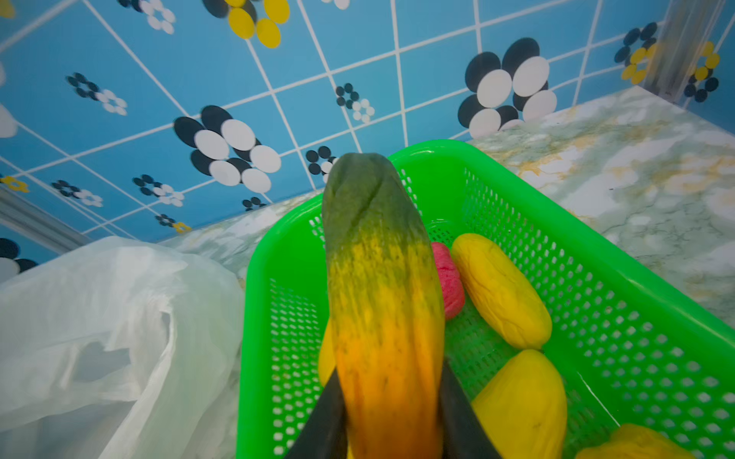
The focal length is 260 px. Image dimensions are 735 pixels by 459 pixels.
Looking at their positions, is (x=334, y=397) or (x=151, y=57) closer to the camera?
(x=334, y=397)

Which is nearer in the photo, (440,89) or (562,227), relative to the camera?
(562,227)

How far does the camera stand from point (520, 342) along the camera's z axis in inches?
7.87

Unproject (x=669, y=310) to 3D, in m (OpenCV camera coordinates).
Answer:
(0.149, 0.044, 0.135)

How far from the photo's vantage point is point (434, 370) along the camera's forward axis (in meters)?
0.071

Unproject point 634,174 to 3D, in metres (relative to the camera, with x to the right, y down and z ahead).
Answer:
(0.289, -0.053, 0.301)

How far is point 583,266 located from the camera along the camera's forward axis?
0.594ft

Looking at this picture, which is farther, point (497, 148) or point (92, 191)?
point (92, 191)

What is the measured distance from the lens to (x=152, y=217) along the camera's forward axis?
0.569 m

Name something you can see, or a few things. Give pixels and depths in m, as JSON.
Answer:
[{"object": "green basket", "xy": [577, 230], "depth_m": 0.179}, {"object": "striped green-and-orange fruit", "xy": [381, 285], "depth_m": 0.070}, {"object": "pink fruit", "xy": [450, 278], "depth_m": 0.224}]

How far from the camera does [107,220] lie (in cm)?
56.7

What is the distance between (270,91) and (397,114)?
0.680 feet

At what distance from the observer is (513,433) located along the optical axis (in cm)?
15.9

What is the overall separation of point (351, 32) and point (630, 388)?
0.457 metres

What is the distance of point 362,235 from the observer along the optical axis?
77 millimetres

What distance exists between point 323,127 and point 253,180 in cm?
18.8

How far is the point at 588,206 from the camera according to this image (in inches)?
11.54

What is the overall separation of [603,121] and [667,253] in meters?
0.216
